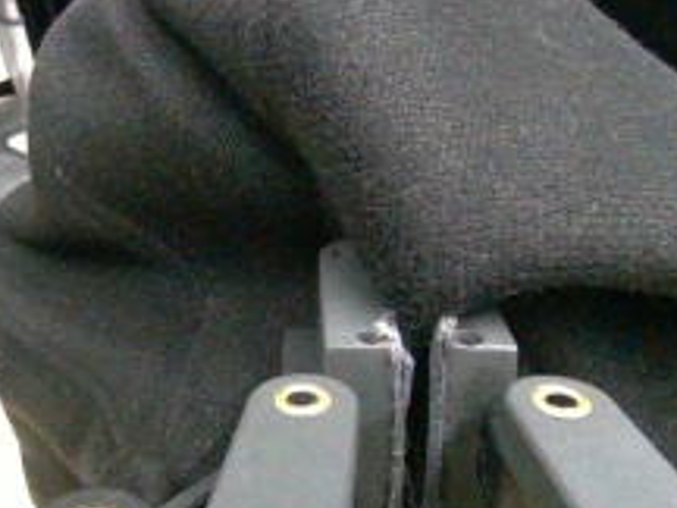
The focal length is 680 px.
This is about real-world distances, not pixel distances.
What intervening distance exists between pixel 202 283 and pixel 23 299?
1.87 inches

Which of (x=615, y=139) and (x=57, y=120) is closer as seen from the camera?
(x=615, y=139)

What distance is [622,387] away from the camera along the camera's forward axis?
95 millimetres

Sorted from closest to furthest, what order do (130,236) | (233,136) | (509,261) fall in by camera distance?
1. (509,261)
2. (233,136)
3. (130,236)

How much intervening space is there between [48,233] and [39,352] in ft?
0.08

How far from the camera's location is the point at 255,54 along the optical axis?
0.10 metres

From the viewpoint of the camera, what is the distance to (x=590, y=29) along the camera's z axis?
101 mm

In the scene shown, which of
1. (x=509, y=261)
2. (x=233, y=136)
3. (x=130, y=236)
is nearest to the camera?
(x=509, y=261)

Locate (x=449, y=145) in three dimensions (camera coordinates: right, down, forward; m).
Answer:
(0.014, -0.013, 0.085)

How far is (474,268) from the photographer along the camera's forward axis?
81 mm

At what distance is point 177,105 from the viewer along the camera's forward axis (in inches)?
4.19

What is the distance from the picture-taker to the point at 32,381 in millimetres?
146

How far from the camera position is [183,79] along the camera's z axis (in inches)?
4.28

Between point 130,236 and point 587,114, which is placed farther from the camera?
point 130,236

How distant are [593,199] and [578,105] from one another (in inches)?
0.63

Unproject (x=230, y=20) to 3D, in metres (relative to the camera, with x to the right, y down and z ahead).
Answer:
(-0.016, -0.034, 0.098)

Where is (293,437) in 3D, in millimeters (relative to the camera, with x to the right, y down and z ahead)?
(-4, 18, 67)

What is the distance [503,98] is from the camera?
0.294 feet

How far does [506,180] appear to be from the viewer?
0.08 metres

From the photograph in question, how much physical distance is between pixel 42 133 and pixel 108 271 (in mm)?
32
